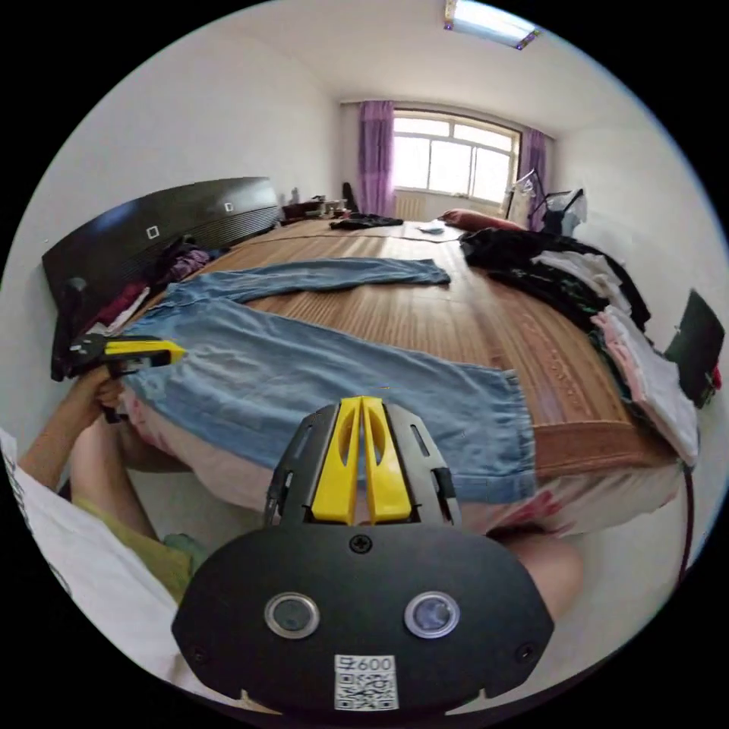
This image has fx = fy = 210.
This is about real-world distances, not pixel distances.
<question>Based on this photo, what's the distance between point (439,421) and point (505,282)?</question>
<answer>0.595 m.</answer>
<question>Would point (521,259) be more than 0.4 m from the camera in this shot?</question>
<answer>Yes.</answer>
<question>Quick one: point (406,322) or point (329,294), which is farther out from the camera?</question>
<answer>Point (329,294).</answer>
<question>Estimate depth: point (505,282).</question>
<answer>0.569 m.</answer>
